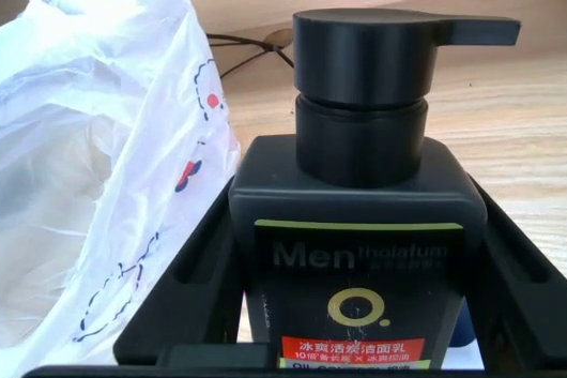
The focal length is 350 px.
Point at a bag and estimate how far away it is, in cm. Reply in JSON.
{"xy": [110, 145], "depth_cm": 36.8}
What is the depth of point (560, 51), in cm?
30.6
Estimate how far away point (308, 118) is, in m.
0.081
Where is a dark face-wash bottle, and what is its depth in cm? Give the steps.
Pixel: (358, 209)
Opposite edges: (240, 166), (485, 208)
Size in pixels = sqrt((485 - 240)^2 + (208 - 166)^2) = 249 px
Physical size ≈ 6.2 cm
Distance from the camera = focal length * physical size / size in pixels = 350 * 6.2 / 249 = 8.7 cm
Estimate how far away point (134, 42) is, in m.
0.275
